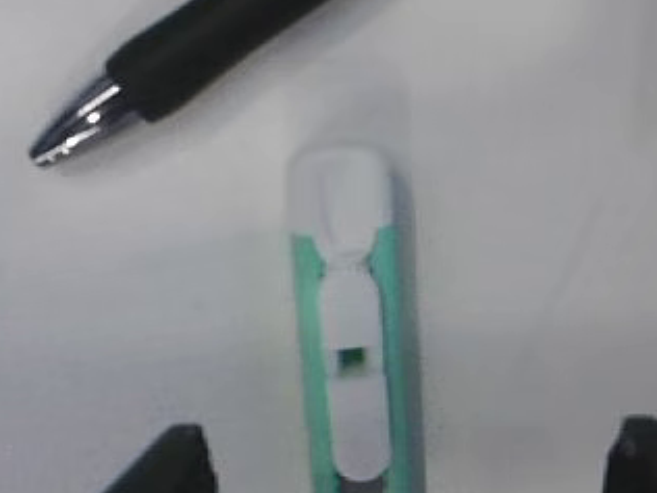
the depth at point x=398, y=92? Roughly 15.4 cm.
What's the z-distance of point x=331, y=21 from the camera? It's 15.2 cm away.
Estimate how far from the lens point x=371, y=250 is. Looks like 15.0 cm.
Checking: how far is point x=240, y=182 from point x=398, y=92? Best guess: 2.7 cm.
